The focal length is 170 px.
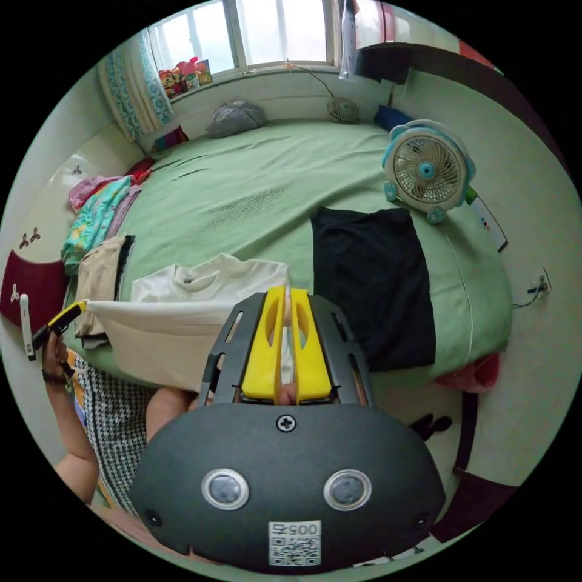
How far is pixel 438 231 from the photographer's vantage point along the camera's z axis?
0.371 m

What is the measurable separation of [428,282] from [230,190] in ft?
2.065

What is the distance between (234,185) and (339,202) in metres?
0.363

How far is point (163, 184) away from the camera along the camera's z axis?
59.5cm

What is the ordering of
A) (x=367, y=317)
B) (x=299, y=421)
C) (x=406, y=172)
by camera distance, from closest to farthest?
(x=299, y=421) < (x=367, y=317) < (x=406, y=172)

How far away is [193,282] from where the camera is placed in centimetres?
35.3

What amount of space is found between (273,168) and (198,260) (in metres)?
0.436

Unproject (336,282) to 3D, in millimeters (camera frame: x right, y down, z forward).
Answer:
(84, -21, 318)

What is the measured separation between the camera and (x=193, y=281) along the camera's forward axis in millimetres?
355

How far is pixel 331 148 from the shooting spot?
1.882 feet

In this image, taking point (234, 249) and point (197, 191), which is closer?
point (234, 249)

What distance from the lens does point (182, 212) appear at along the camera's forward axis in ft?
1.525

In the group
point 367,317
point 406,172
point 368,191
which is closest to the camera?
point 367,317

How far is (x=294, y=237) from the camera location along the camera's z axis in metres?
0.383

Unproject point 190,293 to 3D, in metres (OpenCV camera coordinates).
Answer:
(-0.240, -0.002, 0.353)

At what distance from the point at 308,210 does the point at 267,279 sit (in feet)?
0.683

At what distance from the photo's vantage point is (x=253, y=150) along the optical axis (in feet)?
2.050

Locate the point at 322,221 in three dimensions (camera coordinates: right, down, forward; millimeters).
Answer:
(68, -169, 372)

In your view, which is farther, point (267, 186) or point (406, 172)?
point (267, 186)

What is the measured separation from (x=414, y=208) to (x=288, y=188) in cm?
40.0

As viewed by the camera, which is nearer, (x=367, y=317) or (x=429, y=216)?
(x=367, y=317)

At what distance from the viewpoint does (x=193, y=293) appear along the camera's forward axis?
0.353 metres

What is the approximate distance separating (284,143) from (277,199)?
1.581 ft
